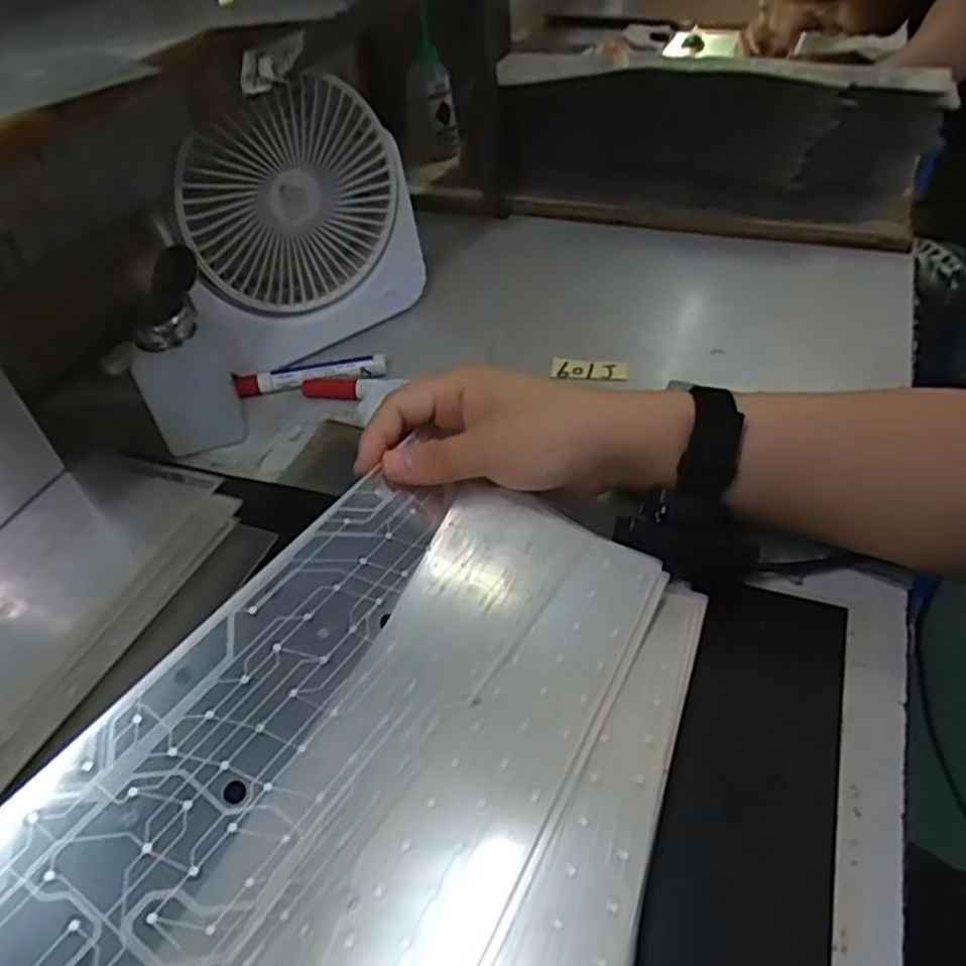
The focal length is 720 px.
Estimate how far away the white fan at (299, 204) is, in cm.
54.2
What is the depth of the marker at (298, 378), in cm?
55.3
